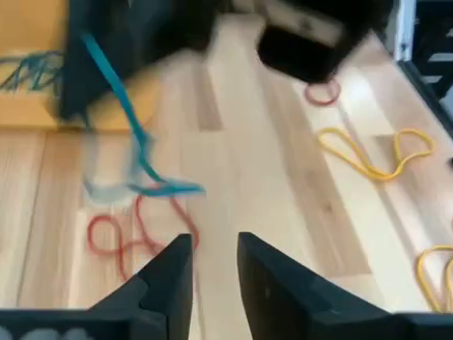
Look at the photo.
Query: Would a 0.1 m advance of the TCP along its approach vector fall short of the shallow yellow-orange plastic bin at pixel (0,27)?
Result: yes
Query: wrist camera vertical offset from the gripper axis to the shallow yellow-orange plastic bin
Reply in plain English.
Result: Go 0.097 m up.
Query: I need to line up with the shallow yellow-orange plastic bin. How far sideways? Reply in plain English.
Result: Approximately 0.210 m left.
